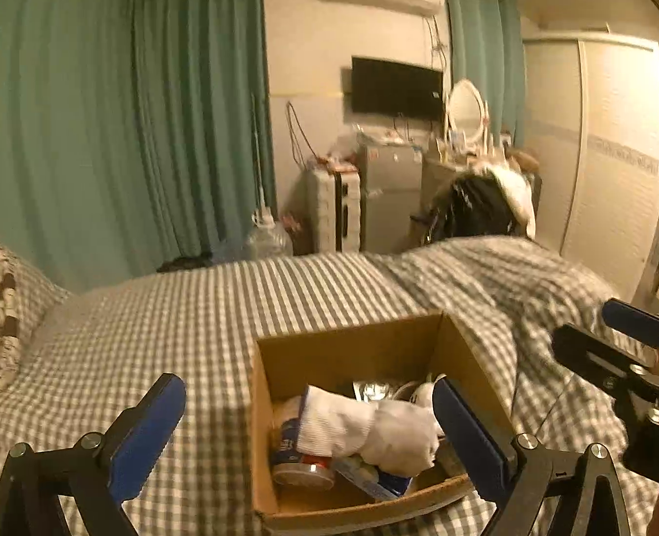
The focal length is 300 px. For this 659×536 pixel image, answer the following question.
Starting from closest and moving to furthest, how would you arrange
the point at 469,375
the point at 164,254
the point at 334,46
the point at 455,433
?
1. the point at 455,433
2. the point at 469,375
3. the point at 334,46
4. the point at 164,254

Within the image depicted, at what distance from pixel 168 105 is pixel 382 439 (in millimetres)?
2230

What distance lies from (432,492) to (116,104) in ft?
6.792

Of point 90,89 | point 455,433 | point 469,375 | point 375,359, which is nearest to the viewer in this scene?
point 455,433

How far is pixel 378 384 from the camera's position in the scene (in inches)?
13.85

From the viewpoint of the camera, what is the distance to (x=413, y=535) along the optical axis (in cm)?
19.4

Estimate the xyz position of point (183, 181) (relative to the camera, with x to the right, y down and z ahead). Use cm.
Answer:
(-102.1, -62.9, 190.1)

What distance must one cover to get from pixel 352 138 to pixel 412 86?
626 millimetres

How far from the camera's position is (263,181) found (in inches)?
81.77

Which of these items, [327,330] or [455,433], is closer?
[455,433]

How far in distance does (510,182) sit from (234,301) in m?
1.240

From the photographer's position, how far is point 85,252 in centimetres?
96.7

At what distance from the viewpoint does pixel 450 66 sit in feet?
6.201

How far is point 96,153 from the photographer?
3.524ft

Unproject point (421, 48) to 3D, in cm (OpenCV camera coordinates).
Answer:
(72.4, -168.5, 179.0)

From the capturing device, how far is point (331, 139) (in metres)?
1.993

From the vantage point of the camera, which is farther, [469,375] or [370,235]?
[370,235]

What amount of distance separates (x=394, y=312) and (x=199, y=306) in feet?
1.097

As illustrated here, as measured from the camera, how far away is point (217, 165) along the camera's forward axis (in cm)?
192.2

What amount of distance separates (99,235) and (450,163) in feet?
7.136

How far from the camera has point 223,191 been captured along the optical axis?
6.591ft

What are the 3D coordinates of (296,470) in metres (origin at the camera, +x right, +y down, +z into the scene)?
(-0.026, 0.173, 0.216)

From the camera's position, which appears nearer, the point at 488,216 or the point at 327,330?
the point at 327,330
